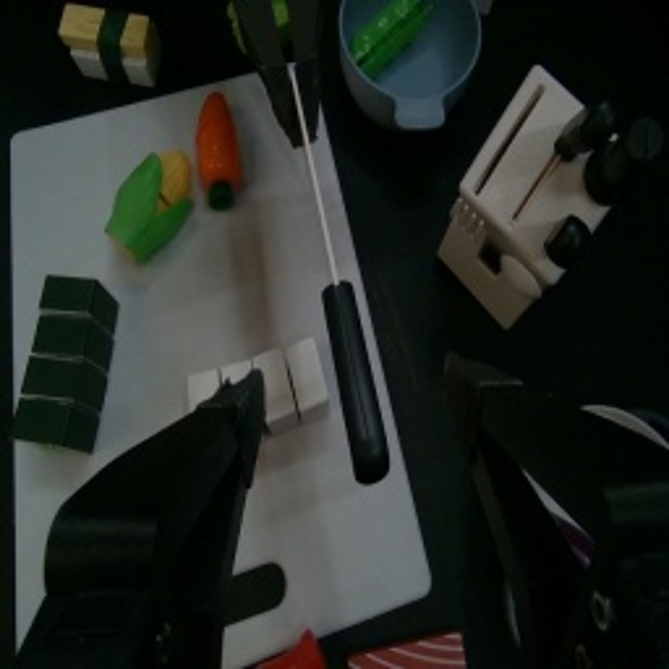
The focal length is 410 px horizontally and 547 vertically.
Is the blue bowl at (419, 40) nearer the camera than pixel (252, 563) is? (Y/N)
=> N
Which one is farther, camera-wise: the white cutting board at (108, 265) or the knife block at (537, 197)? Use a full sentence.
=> In this photo, of the white cutting board at (108, 265) and the knife block at (537, 197), the more distant one is the white cutting board.
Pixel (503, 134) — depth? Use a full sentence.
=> Along the camera's viewing axis, pixel (503, 134) is 23.7 cm out.
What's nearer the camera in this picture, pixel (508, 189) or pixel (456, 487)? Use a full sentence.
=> Comparing how far pixel (508, 189) and pixel (456, 487) are from the camera, the nearer is pixel (508, 189).
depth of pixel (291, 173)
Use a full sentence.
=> In camera coordinates, pixel (291, 173) has a depth of 36.0 cm.
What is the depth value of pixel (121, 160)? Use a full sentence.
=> The range from the camera to pixel (121, 160) is 36.2 cm.
